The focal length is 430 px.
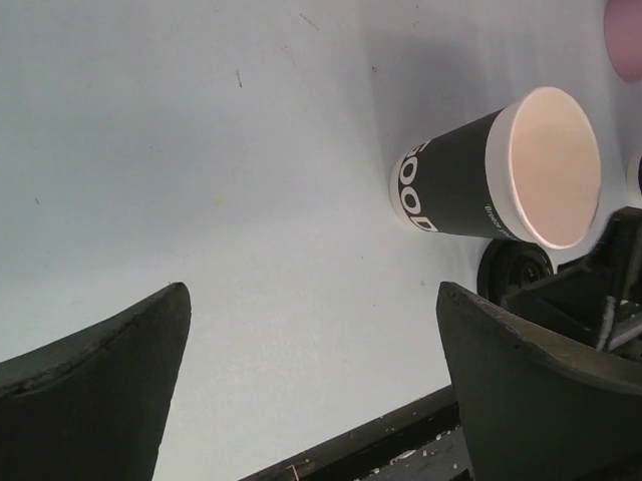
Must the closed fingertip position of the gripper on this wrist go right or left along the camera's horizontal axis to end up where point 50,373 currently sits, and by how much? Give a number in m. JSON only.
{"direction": "left", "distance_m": 0.044}

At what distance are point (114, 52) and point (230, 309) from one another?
152 millimetres

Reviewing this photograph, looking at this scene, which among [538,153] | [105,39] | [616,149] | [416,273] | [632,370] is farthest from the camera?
[616,149]

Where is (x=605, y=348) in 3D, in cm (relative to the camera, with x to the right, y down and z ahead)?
(17.3, 6.6, 26.1)

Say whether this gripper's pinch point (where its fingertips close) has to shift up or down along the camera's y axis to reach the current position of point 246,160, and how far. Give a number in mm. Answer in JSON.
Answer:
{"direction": "up", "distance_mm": 66}

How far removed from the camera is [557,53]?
0.429 m

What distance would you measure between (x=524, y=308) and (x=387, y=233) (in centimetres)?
11.3

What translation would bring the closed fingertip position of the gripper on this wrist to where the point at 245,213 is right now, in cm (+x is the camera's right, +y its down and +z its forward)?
(-4.3, -3.4, 11.0)

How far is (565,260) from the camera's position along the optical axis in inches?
17.01

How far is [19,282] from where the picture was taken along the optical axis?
7.89 inches

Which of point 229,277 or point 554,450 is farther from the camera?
point 229,277

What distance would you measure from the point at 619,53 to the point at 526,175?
1.127 ft

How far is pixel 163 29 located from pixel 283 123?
0.277ft

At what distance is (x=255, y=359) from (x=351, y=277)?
3.37 inches

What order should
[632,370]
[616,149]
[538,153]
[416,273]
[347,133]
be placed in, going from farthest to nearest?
[616,149] → [416,273] → [347,133] → [538,153] → [632,370]

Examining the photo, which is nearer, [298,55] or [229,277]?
[229,277]

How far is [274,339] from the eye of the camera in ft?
0.883

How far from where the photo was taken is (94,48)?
0.712 ft

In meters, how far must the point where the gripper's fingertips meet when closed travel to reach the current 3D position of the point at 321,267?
0.137

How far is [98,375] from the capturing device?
0.086 m

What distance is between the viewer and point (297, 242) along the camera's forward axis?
0.910ft

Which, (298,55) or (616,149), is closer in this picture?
(298,55)

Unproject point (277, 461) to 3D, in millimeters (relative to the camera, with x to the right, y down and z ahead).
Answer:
(-28, 139, 269)

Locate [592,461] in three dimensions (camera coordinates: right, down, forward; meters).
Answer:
(0.042, 0.034, 0.067)

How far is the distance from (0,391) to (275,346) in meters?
0.214

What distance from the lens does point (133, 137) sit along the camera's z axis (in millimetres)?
227

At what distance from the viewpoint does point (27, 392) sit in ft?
0.214
